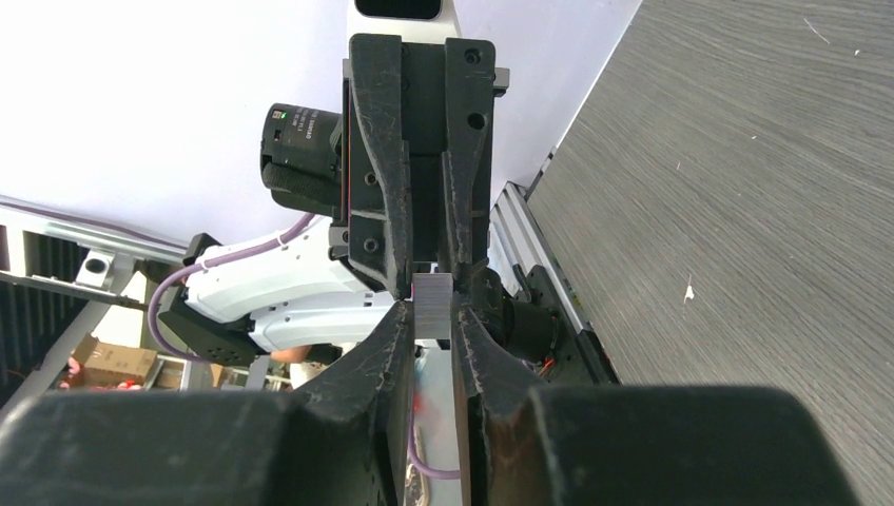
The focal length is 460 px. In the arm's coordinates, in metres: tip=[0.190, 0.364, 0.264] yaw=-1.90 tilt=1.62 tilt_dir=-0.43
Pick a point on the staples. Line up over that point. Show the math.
Staples: at (432, 295)
Going straight down, the gripper lands at: (889, 453)
Offset right in the picture ~ 0.010 m, after correcting for the viewing angle (in raw pixels, the point is left of the landing spot)
Offset up in the picture ~ -0.002 m
Picture right, in the arm's axes = (cos(yaw), sin(yaw)) = (cos(-1.90), sin(-1.90)) = (-0.323, -0.946)
Picture up, in the arm's axes = (-sin(yaw), cos(yaw)) = (0.946, -0.323)
Move = offset right * picture right + offset up * picture up = 0.010 * (-0.323, -0.946) + (-0.002) * (0.946, -0.323) = (-0.005, -0.009) m
New position = tip + move = (0.190, 0.364) + (-0.005, -0.009) = (0.185, 0.355) m
Length of the move = sqrt((-0.005)**2 + (-0.009)**2) = 0.010 m
Already lined up (within 0.02 m)? 0.010 < 0.02, so yes
